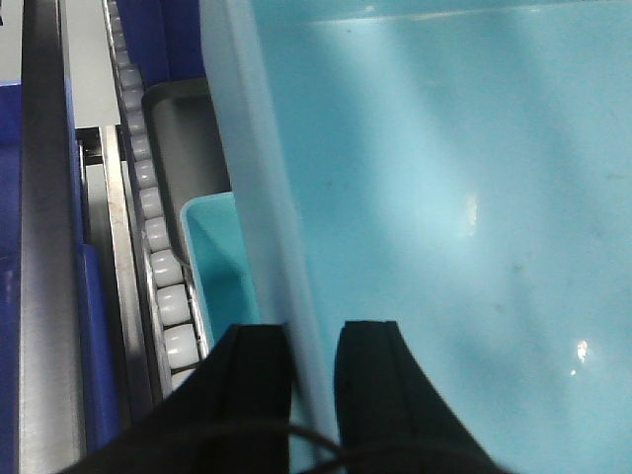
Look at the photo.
Please tell me whether the spot at pixel (50, 424) or the pale blue bin near (444, 197) is farther from the camera. Answer in a sentence.
The spot at pixel (50, 424) is farther.
Please tell me whether the spot at pixel (407, 294) or the spot at pixel (441, 29) is farther from the camera. Answer in a sentence.
The spot at pixel (441, 29) is farther.
How far back from the lens is the spot at pixel (462, 148)? Tell me briefly.
About 8.1 inches from the camera.
What's the distance between the spot at pixel (407, 294) and the spot at pixel (441, 29)? Answer in a sentence.
It's about 4.9 inches.
Straight-line distance, the pale blue bin near (444, 197) to the spot at pixel (553, 239)? Answer in a sentence.
The distance is about 2.1 inches.
Work out how far the spot at pixel (553, 239) is from the camera's viewpoint. Answer in a sentence.
I'd say 8.3 inches.
What's the distance between the spot at pixel (611, 108) and the spot at pixel (462, 148)? Tell me briefly.
Approximately 3.4 inches.
In three-dimensional space, how far apart are the spot at pixel (541, 58) and the spot at pixel (50, 424)? Answer in a sentence.
They're about 13.5 inches apart.
